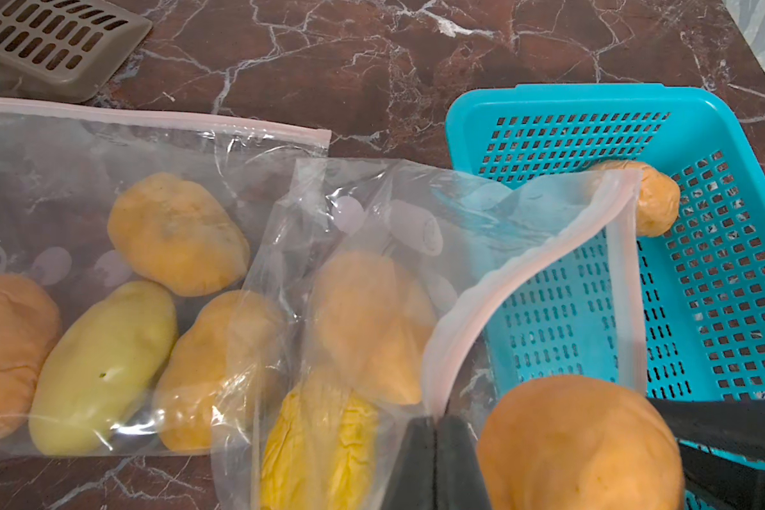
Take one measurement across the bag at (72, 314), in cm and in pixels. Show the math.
Actual size ~ 22.2 cm
Edge pixels: (61, 455), (90, 107)
Apparent size = sqrt((90 - 61)**2 + (455 - 107)**2) = 349 px
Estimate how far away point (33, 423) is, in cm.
22.2
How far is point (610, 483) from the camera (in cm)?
10.9
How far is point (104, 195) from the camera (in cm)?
31.9
